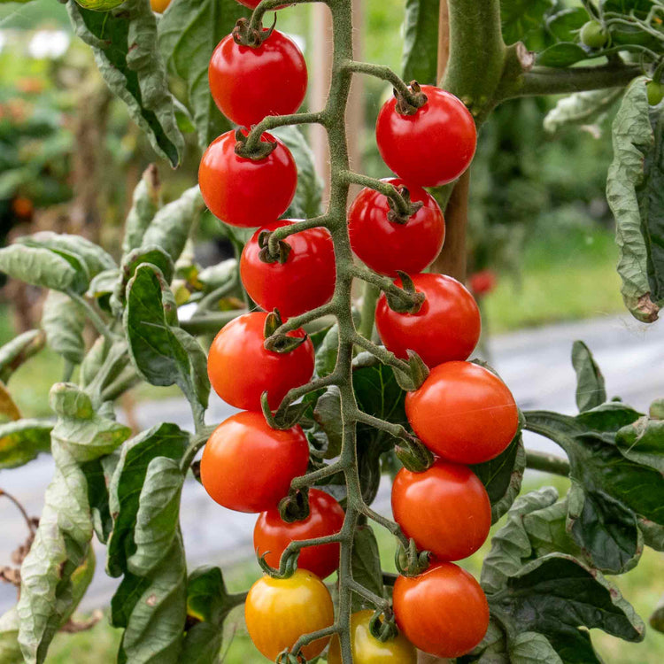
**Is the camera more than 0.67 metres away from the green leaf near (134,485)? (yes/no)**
no

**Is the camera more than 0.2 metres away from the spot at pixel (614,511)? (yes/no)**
yes

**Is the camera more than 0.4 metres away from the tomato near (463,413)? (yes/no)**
no

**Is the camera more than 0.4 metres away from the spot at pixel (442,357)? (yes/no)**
no

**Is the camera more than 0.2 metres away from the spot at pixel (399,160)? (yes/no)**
yes

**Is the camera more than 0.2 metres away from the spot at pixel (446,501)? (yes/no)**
yes

